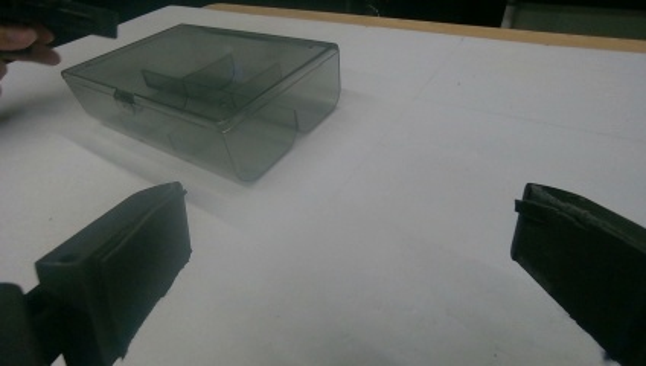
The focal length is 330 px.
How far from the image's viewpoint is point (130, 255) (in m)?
0.06

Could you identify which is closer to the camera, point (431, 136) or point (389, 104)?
point (431, 136)

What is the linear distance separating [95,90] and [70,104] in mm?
118

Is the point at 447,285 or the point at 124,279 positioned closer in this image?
the point at 124,279

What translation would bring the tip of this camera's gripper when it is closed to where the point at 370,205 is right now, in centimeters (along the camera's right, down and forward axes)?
(1.9, 0.6, 7.8)

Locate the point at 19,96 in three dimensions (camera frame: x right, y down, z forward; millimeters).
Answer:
(-314, -89, 341)

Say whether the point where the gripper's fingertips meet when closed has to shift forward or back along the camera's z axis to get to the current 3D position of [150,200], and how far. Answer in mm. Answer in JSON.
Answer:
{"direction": "back", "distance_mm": 39}

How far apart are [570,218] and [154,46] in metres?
0.33

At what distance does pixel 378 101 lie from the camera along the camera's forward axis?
277 mm

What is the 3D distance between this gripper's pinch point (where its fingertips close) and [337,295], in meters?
0.06

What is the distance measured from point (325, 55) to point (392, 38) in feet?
0.60

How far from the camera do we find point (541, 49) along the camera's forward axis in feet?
1.08

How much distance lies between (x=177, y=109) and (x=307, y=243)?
0.356 feet

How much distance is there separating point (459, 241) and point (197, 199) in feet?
0.50

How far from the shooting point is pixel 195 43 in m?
0.31

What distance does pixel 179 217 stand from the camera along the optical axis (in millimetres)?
79

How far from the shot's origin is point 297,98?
221mm

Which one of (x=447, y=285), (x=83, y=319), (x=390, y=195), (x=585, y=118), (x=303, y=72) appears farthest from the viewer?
(x=585, y=118)

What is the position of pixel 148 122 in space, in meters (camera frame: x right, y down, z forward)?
(-0.116, -0.040, 0.220)

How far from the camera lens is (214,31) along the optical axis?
302 mm

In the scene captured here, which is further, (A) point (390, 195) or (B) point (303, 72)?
(B) point (303, 72)

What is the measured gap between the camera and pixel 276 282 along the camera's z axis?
0.517ft

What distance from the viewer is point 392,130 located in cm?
24.4

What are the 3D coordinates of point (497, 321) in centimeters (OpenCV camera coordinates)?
(7.3, 5.7, 13.7)

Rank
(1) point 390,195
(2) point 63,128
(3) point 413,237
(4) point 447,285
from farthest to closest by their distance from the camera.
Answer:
(2) point 63,128
(1) point 390,195
(3) point 413,237
(4) point 447,285

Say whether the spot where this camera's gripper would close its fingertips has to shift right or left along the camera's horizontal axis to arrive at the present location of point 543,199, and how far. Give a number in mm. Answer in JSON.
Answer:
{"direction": "right", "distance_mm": 43}

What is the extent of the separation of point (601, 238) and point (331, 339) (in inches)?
4.07
